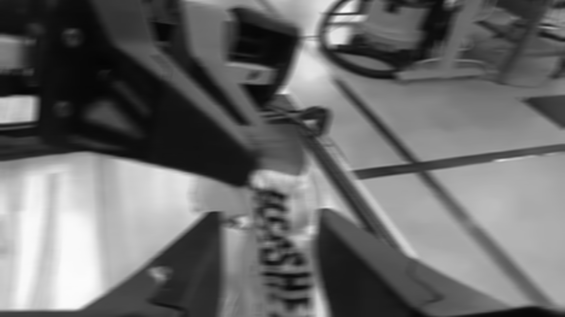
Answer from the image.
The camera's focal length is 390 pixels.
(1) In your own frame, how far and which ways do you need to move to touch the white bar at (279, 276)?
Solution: right 0 millimeters, then down 12 millimeters, then back 3 millimeters
